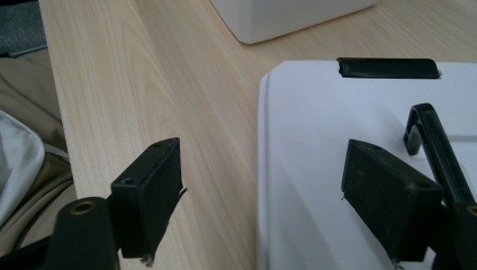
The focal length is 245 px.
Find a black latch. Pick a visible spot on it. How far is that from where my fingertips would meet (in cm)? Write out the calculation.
Where the fingertips would meet: at (257, 149), depth ~ 11.2 cm
Black latch: at (388, 68), depth ~ 17.0 cm
Forward = object depth - fingertip depth = 17.0 - 11.2 = 5.8 cm
Right of the fingertips ~ 9.6 cm
Down from the fingertips ~ -5.3 cm
Distance = sqrt(forward**2 + right**2 + down**2) = sqrt(5.8**2 + 9.6**2 + (-5.3)**2) = 12.4 cm
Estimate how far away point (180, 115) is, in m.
0.190
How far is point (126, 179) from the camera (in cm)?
6.8
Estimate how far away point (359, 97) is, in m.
0.161
